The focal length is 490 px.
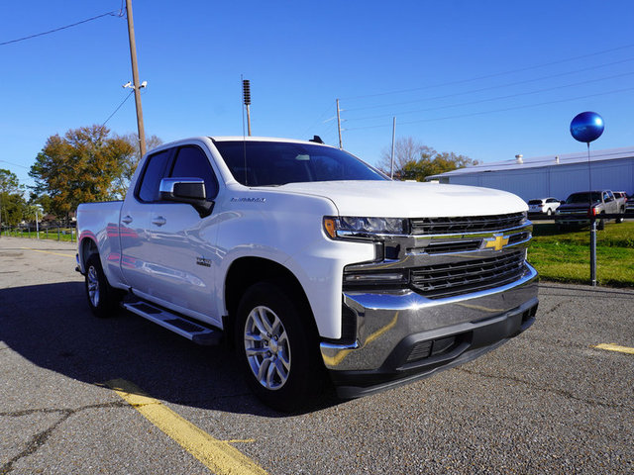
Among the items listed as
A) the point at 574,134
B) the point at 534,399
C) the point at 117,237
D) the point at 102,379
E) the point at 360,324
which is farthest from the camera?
the point at 574,134

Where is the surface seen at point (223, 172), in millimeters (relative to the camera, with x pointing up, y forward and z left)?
(503, 3787, 726)

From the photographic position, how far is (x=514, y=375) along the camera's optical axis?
365 cm

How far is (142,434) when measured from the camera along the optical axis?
290 cm

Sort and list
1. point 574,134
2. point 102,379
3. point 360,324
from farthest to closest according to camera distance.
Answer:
point 574,134, point 102,379, point 360,324

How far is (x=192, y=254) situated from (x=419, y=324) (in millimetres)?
1978

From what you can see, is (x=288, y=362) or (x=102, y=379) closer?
(x=288, y=362)

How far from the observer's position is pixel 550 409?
3.07m

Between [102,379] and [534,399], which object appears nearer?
[534,399]

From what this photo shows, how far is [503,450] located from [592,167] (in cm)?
4667

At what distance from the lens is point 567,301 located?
612 cm

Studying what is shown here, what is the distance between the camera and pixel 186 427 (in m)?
2.99

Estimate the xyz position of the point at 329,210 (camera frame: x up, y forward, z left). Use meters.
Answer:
(0.15, 2.76, -0.07)

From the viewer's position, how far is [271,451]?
2662 mm

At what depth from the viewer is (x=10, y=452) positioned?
2.73 m

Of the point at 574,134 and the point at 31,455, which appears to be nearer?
the point at 31,455

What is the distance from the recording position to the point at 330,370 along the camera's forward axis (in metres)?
2.75

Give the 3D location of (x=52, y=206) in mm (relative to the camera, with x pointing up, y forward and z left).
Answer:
(3297, 51625, 27895)

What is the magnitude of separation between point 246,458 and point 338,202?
58.2 inches

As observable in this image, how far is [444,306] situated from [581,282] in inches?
223

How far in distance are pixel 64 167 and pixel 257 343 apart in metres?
51.1

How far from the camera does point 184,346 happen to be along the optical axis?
4781 millimetres

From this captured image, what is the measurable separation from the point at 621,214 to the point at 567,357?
3.94m
